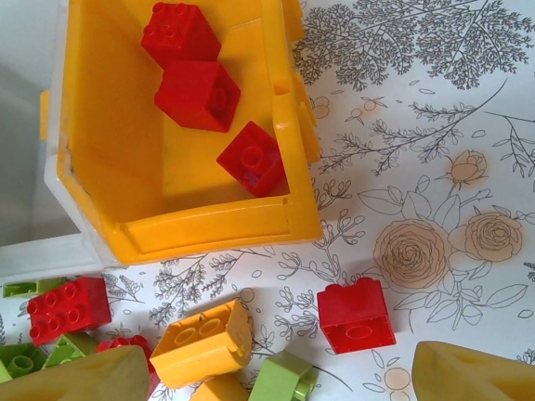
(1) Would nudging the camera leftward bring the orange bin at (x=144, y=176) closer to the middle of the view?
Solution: yes
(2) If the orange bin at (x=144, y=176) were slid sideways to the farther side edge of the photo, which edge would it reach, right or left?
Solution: right
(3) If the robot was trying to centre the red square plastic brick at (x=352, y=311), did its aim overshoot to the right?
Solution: no
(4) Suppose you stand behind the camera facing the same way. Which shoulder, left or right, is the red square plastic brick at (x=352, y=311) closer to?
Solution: right
